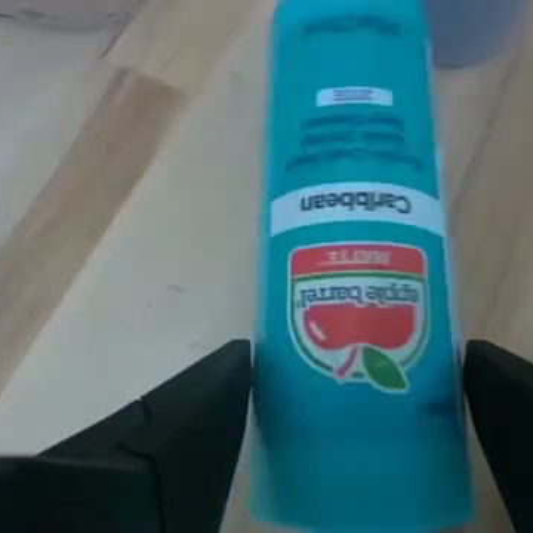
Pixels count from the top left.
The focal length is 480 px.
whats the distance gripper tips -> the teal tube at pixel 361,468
Approximately 2.8 centimetres.
